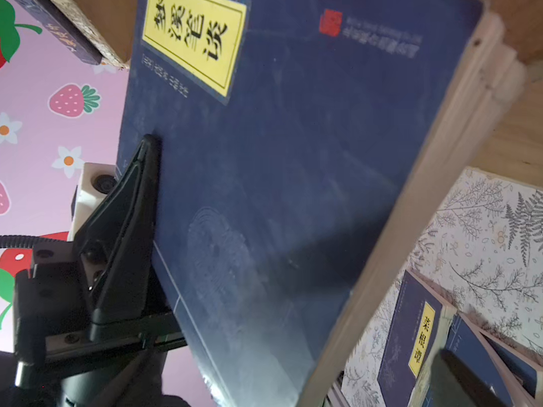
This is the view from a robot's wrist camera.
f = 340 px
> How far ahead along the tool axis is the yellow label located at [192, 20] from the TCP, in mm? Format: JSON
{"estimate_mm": 85}
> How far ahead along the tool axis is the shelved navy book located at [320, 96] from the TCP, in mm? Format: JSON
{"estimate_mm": 22}
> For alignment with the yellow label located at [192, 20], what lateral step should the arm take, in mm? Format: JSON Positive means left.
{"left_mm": 43}
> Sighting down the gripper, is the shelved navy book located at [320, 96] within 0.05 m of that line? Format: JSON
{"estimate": false}
